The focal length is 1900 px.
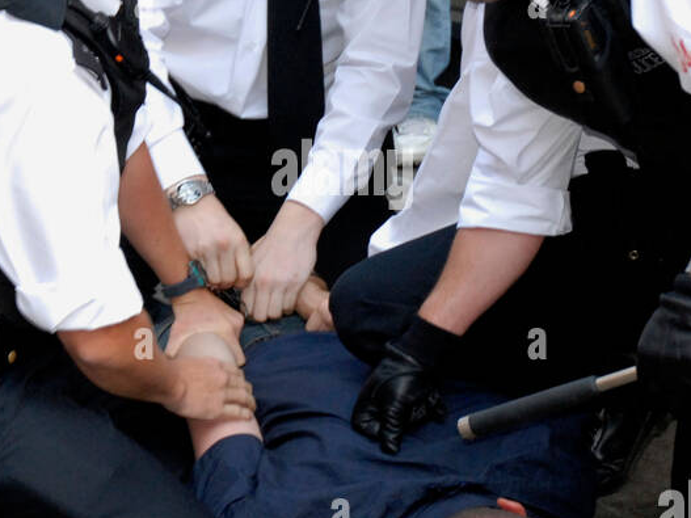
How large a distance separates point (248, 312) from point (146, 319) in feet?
2.70

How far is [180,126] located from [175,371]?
0.85 m

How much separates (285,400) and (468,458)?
37cm

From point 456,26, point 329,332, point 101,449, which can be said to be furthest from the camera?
point 456,26

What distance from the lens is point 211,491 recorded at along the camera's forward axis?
3.05 metres

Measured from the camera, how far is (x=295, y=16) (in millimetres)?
3820

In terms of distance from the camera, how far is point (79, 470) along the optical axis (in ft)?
9.14

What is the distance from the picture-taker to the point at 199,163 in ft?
12.3

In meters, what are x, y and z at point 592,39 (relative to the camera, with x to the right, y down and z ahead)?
(0.35, -0.31, 2.67)

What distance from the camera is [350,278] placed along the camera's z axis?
3.37m

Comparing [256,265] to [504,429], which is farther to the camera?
[256,265]

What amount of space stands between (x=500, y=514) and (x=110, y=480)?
576 millimetres

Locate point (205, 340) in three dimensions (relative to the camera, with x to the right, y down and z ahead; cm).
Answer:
(-24, 14, 328)

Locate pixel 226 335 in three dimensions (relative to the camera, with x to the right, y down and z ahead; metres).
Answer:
(-0.21, 0.13, 3.36)

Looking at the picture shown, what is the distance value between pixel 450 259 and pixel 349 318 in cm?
29

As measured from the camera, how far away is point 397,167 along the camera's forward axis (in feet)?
13.0

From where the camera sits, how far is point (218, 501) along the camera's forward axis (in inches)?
119

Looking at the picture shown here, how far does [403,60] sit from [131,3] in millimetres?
918

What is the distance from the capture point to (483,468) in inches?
118

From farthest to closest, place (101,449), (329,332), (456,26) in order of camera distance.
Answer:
(456,26)
(329,332)
(101,449)

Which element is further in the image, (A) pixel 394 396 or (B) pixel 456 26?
(B) pixel 456 26

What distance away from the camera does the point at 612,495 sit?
10.9ft
